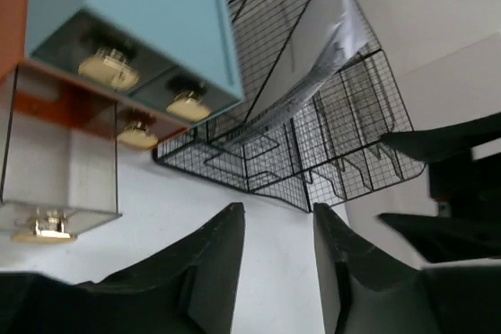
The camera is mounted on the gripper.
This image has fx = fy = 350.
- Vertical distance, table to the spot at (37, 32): 4 inches.
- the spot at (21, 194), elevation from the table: 0 inches.
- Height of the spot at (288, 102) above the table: 6 inches.
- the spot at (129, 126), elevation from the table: 2 inches.
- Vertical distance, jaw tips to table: 9 inches.
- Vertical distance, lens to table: 12 inches.
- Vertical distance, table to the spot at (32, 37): 3 inches.
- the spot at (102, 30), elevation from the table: 5 inches.
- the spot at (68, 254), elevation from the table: 0 inches.
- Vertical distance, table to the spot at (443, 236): 11 inches.
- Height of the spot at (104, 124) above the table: 1 inch.
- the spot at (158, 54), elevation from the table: 6 inches.
